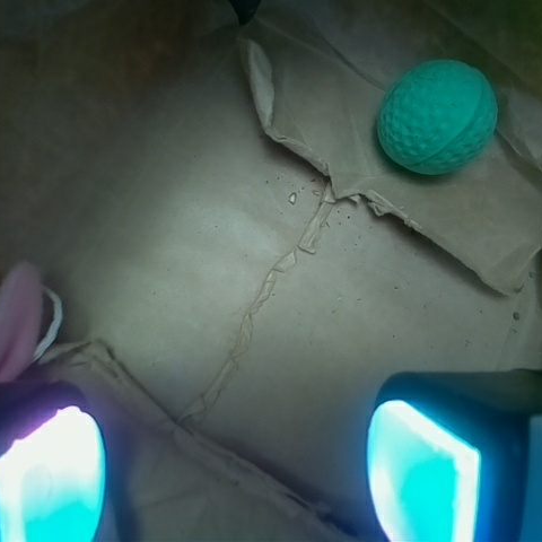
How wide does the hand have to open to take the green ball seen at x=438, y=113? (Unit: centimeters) Approximately 4.0 cm.
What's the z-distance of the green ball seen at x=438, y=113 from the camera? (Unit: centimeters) Approximately 12.3 cm.
